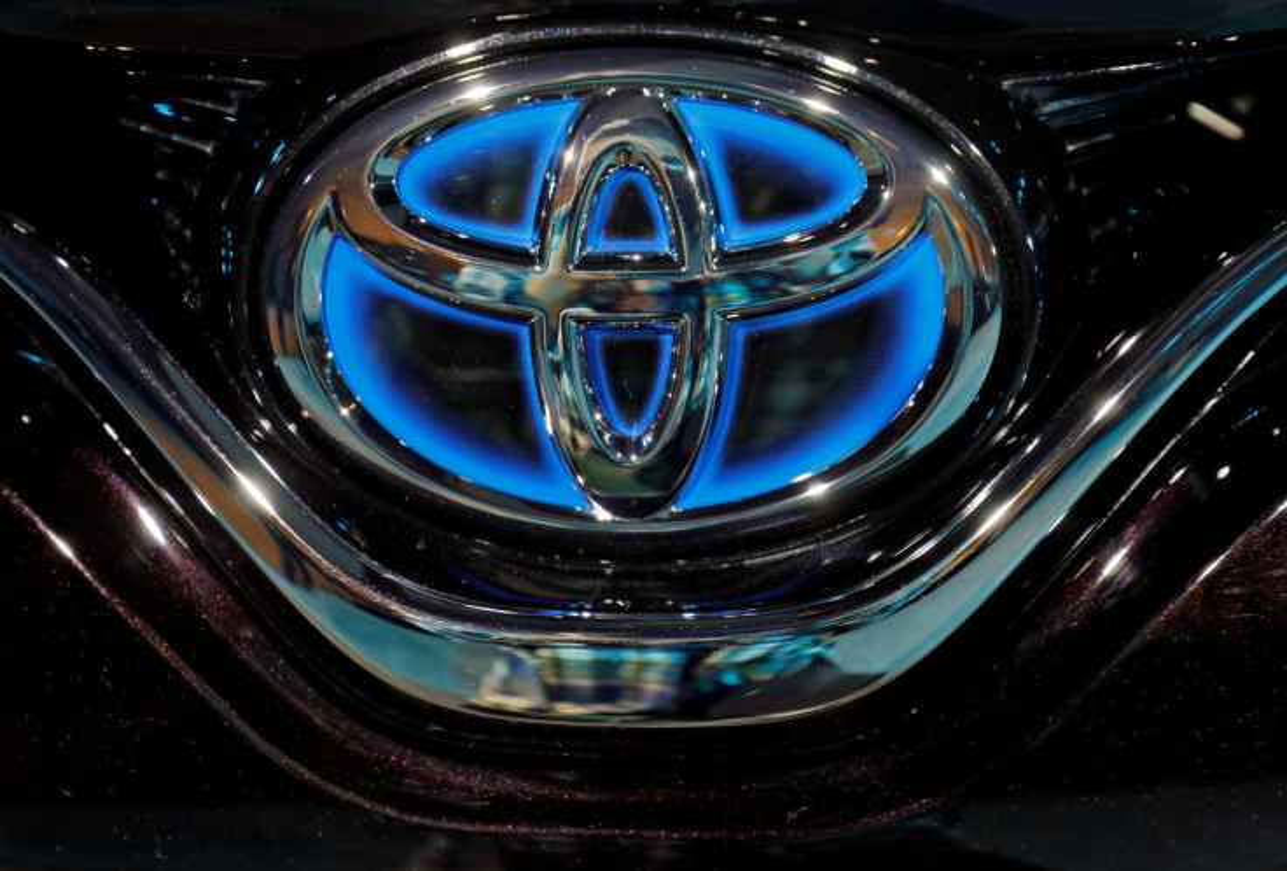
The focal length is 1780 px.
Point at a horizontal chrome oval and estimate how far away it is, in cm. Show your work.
Pixel: (681, 284)
Opposite edges: (266, 273), (1001, 273)
Size in the image = 1001 - 266 = 735 px
Real size ~ 15.5 cm
Distance = focal length * real size / size in the image = 1780 * 15.5 / 735 = 37.5 cm
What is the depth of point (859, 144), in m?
0.371
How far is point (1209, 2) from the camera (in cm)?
36.7
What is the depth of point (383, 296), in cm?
38.3
